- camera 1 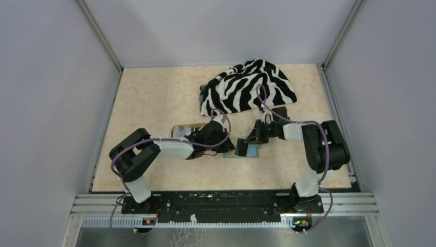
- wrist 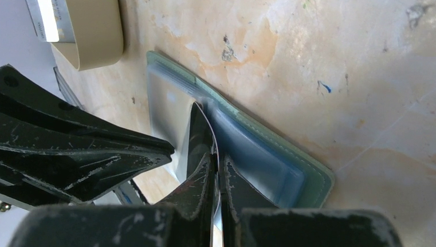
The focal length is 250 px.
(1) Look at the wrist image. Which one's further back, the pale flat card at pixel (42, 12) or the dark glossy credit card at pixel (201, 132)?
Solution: The pale flat card.
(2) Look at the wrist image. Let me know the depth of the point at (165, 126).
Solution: 21.4 cm.
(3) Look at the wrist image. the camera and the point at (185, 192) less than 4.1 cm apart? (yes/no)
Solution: No.
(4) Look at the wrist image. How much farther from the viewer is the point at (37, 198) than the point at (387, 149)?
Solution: 9.7 cm.
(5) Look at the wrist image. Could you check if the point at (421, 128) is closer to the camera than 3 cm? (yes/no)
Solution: No.
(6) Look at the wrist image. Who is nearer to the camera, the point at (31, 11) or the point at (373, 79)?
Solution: The point at (373, 79).
